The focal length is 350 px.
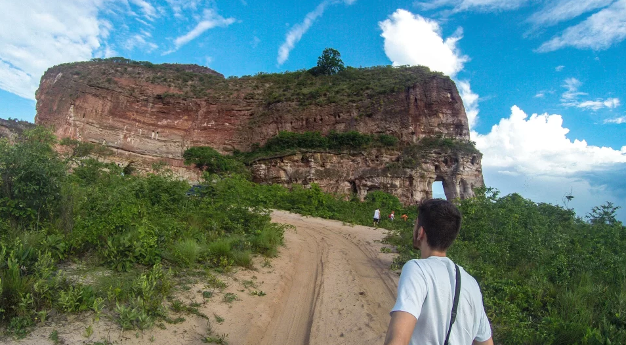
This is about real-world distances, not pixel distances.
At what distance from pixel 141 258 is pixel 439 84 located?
34356mm

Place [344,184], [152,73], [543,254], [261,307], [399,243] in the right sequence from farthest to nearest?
[152,73]
[344,184]
[399,243]
[543,254]
[261,307]

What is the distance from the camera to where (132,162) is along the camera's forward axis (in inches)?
1547

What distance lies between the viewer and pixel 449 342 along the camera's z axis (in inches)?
72.4

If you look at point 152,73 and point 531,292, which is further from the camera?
point 152,73

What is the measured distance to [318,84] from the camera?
150 feet

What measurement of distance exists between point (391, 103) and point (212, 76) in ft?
88.5

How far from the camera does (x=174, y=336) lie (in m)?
4.27

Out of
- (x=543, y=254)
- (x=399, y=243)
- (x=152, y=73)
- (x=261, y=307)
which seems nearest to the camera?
(x=261, y=307)

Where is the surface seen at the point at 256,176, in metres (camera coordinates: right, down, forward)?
(-5.68, 0.41, 34.97)

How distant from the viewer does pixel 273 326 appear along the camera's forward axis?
509cm

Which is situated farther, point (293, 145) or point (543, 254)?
point (293, 145)

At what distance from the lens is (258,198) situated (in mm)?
10637

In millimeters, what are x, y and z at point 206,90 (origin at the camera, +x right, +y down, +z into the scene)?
(-14123, -10926, 46141)

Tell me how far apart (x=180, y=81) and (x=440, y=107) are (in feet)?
110

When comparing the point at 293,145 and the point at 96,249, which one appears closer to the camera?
the point at 96,249

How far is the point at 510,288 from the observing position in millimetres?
5670

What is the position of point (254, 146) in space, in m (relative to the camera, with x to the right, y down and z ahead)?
(-6.95, -3.08, 41.30)

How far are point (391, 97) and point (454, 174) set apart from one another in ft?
35.1

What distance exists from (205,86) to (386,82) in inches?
939

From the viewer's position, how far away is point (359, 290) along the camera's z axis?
6543 mm

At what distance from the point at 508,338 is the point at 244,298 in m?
3.78

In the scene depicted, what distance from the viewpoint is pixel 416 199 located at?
30.1m
